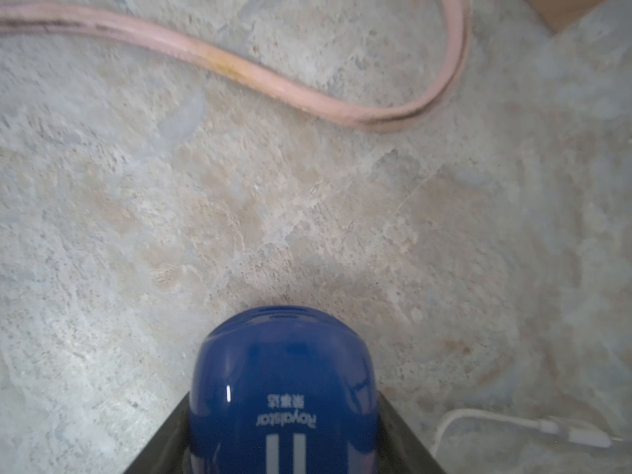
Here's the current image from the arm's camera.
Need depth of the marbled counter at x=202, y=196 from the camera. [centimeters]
9.4 centimeters
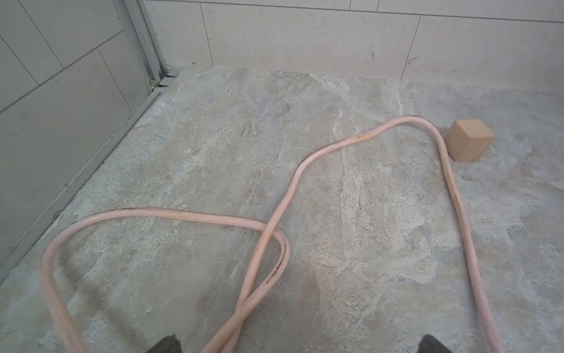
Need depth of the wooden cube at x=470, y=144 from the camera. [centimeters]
23.7 centimeters
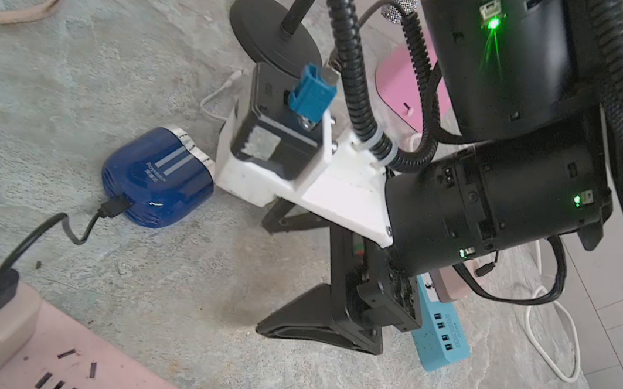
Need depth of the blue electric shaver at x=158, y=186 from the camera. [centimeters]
28.4 centimeters
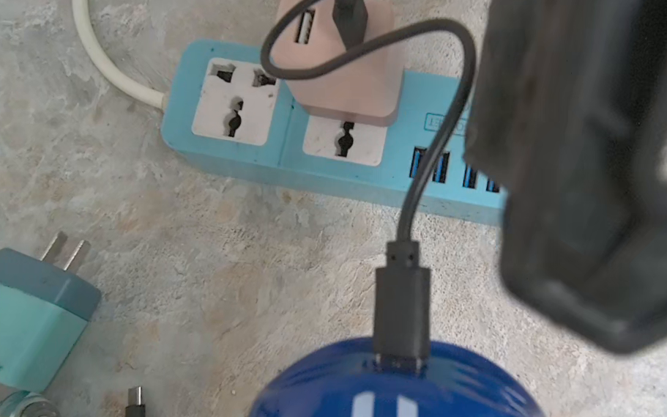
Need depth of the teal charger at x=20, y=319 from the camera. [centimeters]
21.5 centimeters
